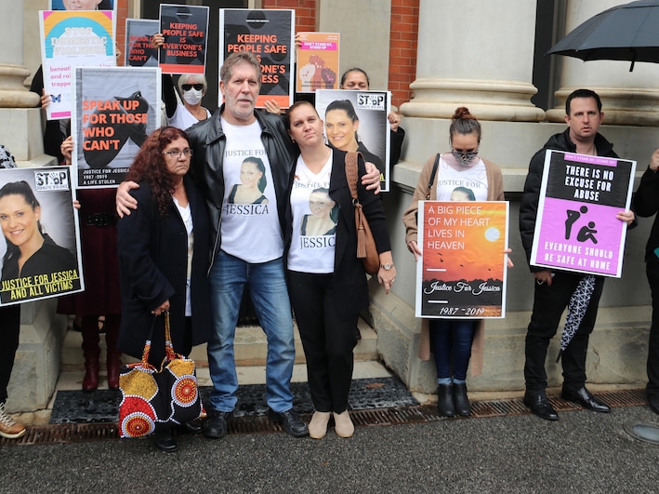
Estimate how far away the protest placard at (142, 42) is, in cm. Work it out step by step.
Opposite edges: (142, 19), (142, 66)
Physical size ≈ 38.2 cm
Size in pixels = 66 - 19 = 47 px
Focal length ≈ 710 px
Depth = focal length × physical size / size in pixels = 710 × 38.2 / 47 = 577.1 cm
